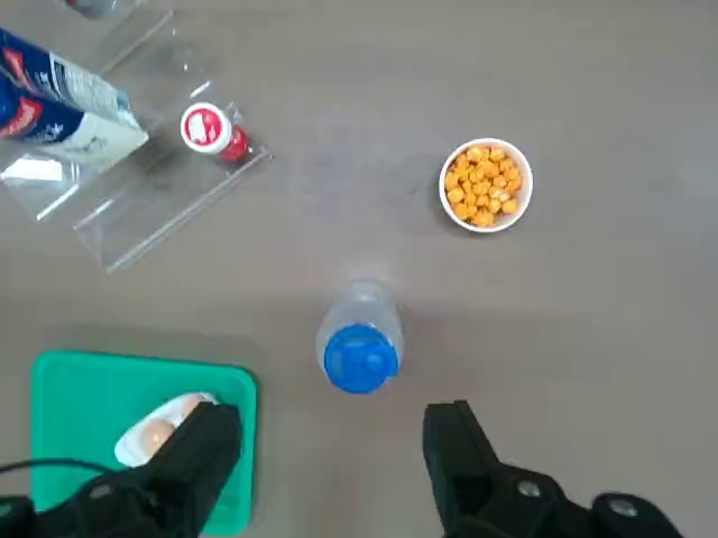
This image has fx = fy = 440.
- the spot at pixel (49, 383) distance from viewpoint: 64 cm
- direct distance the spot at pixel (49, 383)–the desk at (583, 325): 79 cm
- the spot at pixel (476, 331) distance from viewpoint: 63 cm
- the desk at (583, 325) depth from viewpoint: 62 cm
- the spot at pixel (396, 352) distance from lens: 40 cm
- the spot at pixel (589, 390) distance from the spot at pixel (396, 352): 40 cm
